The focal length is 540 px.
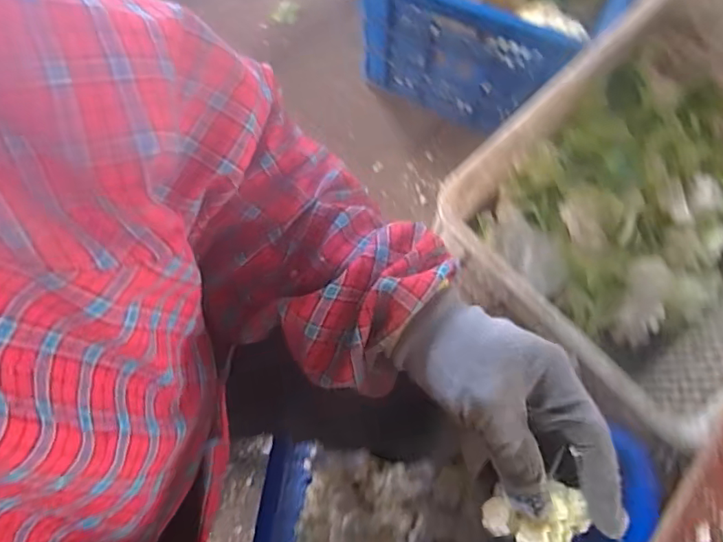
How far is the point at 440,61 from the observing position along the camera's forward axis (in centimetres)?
81.5

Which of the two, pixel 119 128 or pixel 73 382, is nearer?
pixel 119 128

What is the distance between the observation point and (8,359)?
0.679ft

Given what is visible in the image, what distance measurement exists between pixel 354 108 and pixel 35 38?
813 millimetres

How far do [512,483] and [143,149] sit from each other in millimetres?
242

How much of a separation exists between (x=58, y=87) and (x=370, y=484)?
651mm

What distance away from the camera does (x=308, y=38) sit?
970 millimetres

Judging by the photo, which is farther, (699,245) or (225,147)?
(699,245)

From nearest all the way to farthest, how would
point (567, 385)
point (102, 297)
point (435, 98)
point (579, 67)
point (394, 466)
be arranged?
point (102, 297)
point (567, 385)
point (579, 67)
point (394, 466)
point (435, 98)

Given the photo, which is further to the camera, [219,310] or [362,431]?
[362,431]

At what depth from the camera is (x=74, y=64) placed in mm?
167

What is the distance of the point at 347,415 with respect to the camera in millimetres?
468

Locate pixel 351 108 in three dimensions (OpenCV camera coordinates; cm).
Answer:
(-1.9, -29.5, 93.3)

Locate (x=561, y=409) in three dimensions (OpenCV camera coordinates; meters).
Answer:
(0.105, 0.071, 0.303)

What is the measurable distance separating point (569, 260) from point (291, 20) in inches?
26.43

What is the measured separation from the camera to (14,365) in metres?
0.209

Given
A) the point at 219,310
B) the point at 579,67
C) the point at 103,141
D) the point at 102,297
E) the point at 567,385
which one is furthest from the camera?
the point at 579,67

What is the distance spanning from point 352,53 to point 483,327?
2.481 ft

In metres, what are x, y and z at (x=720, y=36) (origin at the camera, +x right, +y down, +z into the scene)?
(0.516, -0.340, 0.751)

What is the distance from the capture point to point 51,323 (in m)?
0.220

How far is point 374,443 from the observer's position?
0.449 metres

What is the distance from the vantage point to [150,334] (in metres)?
0.260

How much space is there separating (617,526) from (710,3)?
0.755 m
